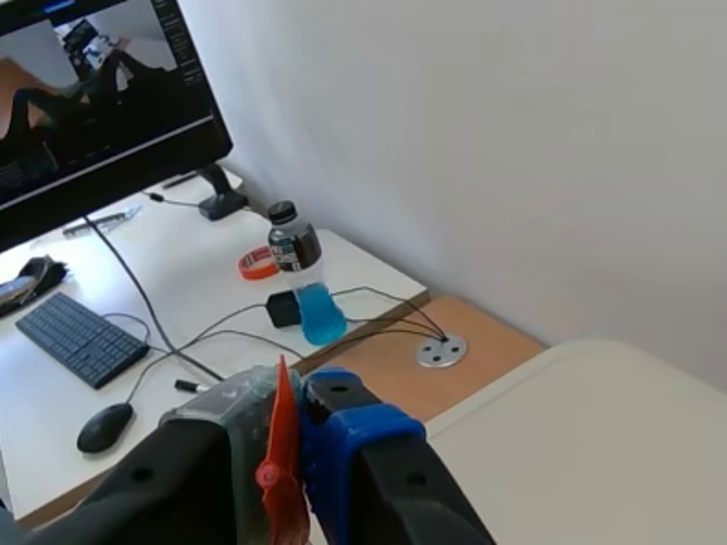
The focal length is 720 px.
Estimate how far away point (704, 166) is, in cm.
62.9
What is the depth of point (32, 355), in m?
1.34
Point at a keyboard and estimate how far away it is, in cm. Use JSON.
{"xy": [72, 333], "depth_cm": 133.6}
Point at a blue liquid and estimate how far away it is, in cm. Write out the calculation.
Pixel: (325, 323)
Endpoints: (305, 289), (331, 341)
Size in the image = sqrt((331 - 305)^2 + (341 - 289)^2) = 58 px
Real size: about 9.2 cm
Distance = focal length * real size / size in the image = 720 * 9.2 / 58 = 114.2 cm
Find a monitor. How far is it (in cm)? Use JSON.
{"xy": [6, 122], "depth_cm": 122.8}
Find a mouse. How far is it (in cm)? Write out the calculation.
Pixel: (105, 428)
Endpoints: (83, 451), (130, 404)
Size in the image = sqrt((130 - 83)^2 + (451 - 404)^2) = 66 px
Real size: about 9.7 cm
Distance = focal length * real size / size in the image = 720 * 9.7 / 66 = 105.8 cm
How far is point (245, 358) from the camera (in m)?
1.14
